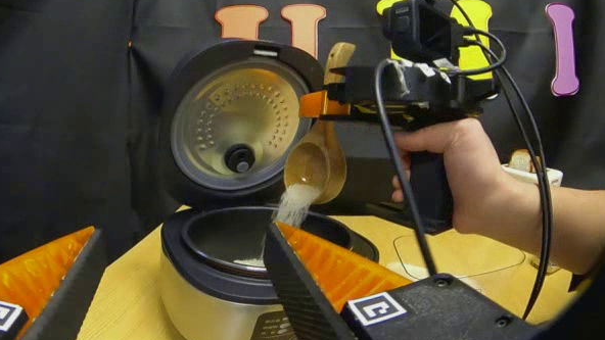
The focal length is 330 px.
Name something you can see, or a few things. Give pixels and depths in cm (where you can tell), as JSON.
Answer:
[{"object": "clear tray", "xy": [456, 250]}, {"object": "rice cooker", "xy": [219, 311], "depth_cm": 26.0}, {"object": "wooden spoon", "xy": [313, 165]}]

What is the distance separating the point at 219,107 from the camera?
1.206 feet

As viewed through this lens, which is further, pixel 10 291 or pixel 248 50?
pixel 248 50

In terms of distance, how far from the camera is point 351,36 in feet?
2.647

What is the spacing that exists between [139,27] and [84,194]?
24.32 inches

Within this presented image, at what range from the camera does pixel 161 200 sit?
0.893 metres

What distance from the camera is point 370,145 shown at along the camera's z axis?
83.4 cm

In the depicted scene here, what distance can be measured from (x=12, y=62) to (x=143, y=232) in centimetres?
71.9

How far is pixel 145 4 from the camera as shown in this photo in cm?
78.8

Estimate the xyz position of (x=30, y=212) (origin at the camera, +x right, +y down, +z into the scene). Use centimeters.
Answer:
(-70.8, 18.8, 65.4)

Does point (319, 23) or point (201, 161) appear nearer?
point (201, 161)

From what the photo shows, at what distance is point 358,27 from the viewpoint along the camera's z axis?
79.8 centimetres

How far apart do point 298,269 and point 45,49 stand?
0.889 meters

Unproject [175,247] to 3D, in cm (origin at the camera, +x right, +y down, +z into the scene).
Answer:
(-12.0, 9.4, 30.4)

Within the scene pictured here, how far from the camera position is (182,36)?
0.816m

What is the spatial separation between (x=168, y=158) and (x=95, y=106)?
61.5cm

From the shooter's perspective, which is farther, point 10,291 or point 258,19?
point 258,19

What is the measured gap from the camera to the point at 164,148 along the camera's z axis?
34.8 centimetres
